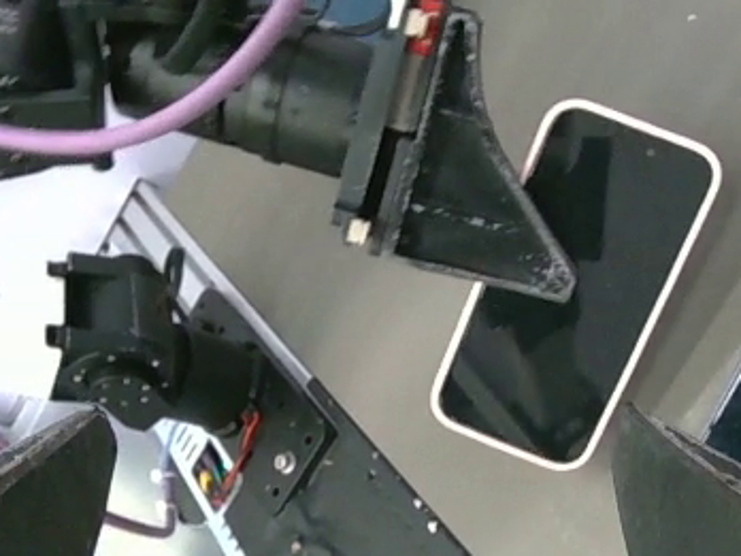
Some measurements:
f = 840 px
Q1. Which way, and how far, should the hand shift sideways to be centered on the phone @ (x=533, y=380)?
A1. Right: 7.1 cm.

Q2. Distance from the jaw tips to the phone @ (x=533, y=380) along the approach axis?
A2. Roughly 13.4 cm.

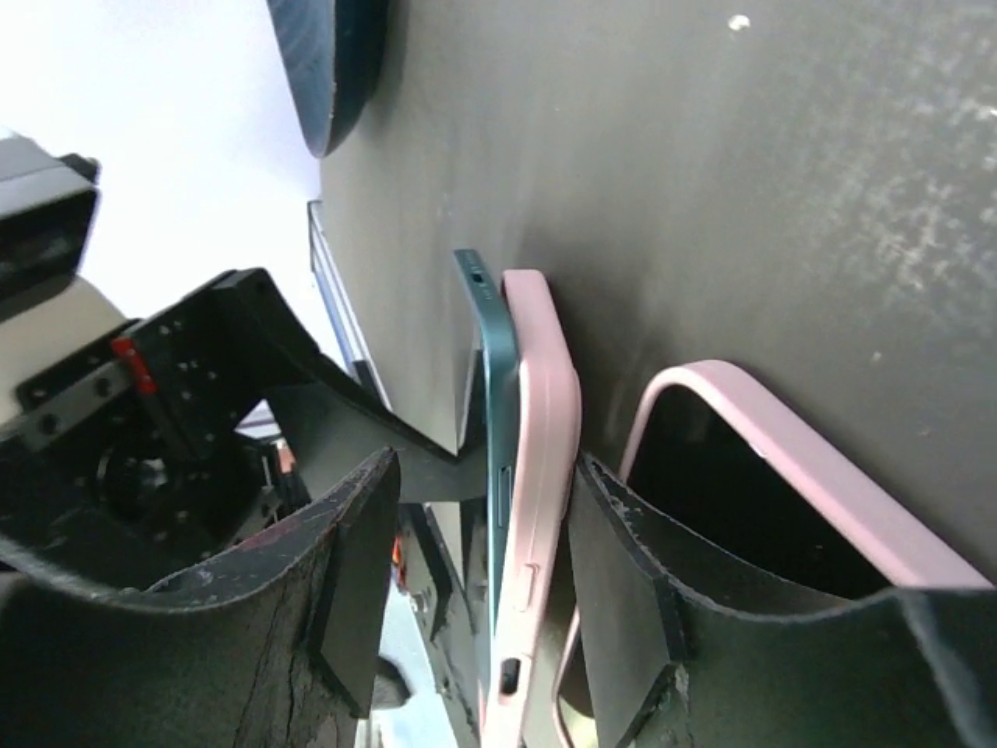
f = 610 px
Q3. Which way, and how far, should the hand shift sideways to be centered on the pink phone case @ (x=908, y=553)?
A3. Right: 5.8 cm.

